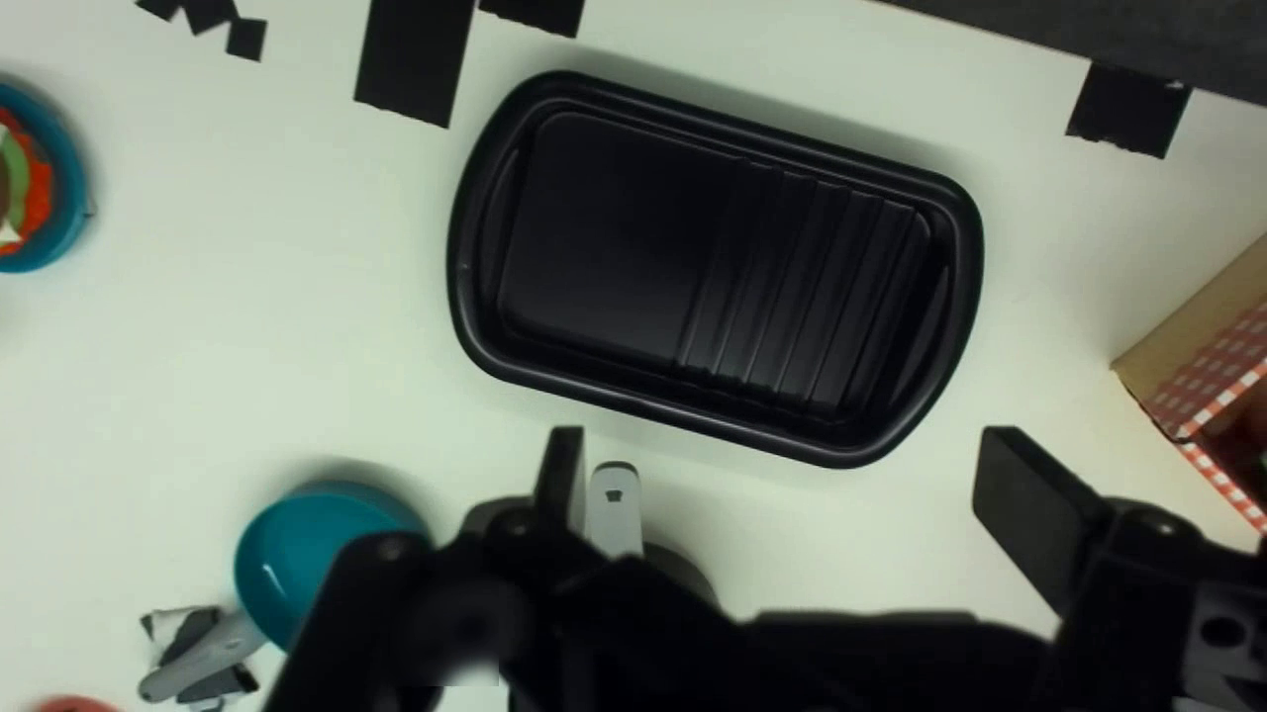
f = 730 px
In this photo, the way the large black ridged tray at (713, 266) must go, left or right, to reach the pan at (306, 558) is left.
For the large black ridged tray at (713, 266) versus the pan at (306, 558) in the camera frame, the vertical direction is up.
